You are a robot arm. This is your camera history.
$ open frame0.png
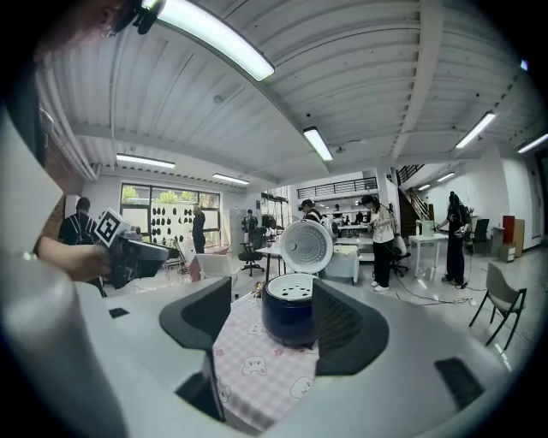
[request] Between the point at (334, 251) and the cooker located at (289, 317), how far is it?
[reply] 2.14 m
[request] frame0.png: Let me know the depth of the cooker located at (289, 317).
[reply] 0.35 m
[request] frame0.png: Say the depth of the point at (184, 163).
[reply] 2.91 m
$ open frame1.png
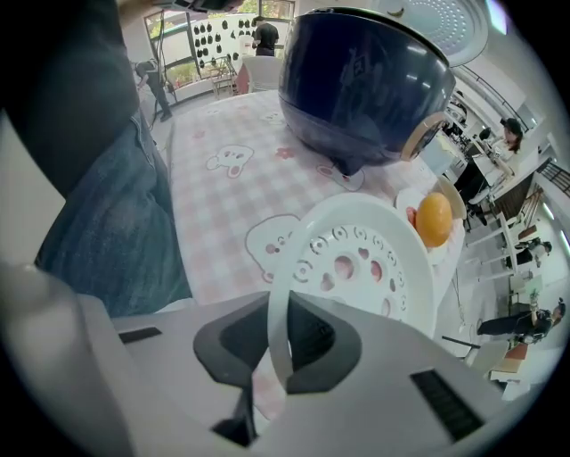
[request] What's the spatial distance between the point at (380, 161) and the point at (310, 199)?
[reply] 0.13 m
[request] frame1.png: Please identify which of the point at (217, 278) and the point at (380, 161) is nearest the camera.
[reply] The point at (217, 278)
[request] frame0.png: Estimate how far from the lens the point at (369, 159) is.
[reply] 2.98 m
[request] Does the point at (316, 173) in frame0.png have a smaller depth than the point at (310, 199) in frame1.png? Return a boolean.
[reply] False
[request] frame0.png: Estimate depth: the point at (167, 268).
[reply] 2.98 m
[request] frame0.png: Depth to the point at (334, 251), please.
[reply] 2.18 m
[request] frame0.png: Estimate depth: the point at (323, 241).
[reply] 0.58 m
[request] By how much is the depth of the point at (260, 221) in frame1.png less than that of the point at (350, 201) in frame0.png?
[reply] 3.20 m
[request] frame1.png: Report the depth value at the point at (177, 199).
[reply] 0.18 m
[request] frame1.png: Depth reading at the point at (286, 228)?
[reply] 0.18 m
